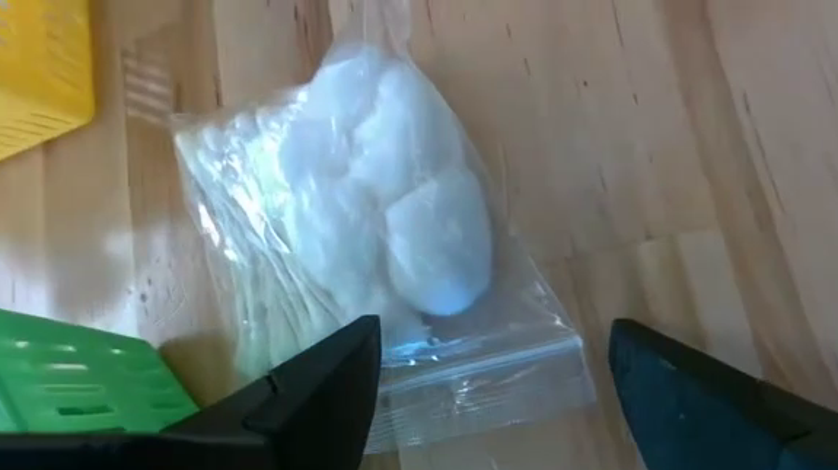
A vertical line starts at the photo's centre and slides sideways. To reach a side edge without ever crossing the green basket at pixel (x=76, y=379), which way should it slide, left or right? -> right
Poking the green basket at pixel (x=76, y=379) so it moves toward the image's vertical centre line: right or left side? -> left
